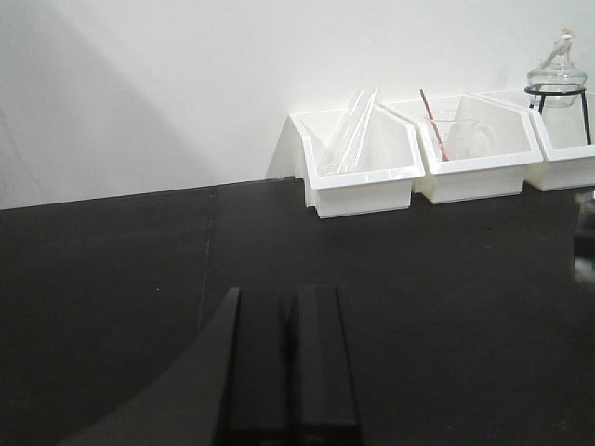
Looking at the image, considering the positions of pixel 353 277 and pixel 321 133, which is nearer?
pixel 353 277

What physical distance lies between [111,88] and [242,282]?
1.418 ft

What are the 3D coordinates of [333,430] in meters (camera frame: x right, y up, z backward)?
(0.006, -0.031, -0.063)

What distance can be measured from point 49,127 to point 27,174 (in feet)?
0.30

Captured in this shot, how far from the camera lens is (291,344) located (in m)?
0.09

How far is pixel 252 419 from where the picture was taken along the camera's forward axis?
0.07 m

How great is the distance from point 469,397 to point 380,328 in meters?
0.10

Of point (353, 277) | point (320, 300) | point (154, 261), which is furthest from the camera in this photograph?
point (154, 261)

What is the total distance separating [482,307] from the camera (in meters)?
0.43

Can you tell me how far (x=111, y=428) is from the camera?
63mm

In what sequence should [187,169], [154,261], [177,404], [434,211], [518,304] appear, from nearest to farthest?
[177,404], [518,304], [154,261], [434,211], [187,169]

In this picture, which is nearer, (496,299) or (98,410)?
(98,410)

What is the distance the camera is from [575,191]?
64.7 centimetres

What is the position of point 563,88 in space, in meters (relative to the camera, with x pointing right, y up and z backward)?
(0.398, 0.163, -0.666)

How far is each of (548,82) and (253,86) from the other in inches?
17.61

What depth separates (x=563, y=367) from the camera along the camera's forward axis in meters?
0.35

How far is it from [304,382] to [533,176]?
0.69 metres

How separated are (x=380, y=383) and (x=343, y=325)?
0.054 ft

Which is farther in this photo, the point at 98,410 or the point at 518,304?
the point at 518,304

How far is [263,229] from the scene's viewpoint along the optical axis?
627mm

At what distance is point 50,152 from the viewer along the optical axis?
2.514ft

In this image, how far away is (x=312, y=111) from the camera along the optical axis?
0.80 metres

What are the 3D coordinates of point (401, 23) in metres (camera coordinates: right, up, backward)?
(0.186, 0.292, -0.755)
